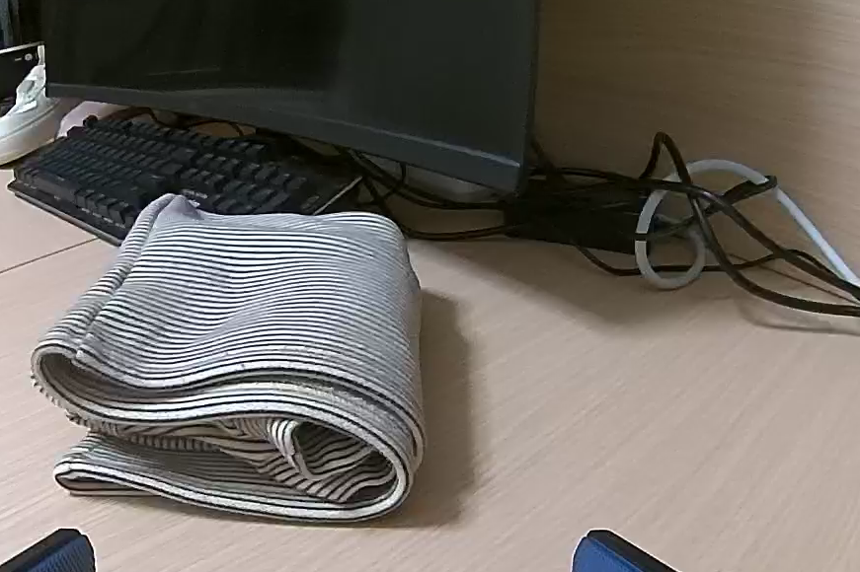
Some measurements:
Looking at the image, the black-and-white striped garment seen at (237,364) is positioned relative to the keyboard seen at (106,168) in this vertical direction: down.
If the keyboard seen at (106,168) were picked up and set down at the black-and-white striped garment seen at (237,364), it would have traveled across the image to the right.
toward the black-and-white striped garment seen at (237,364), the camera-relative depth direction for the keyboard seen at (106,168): closer
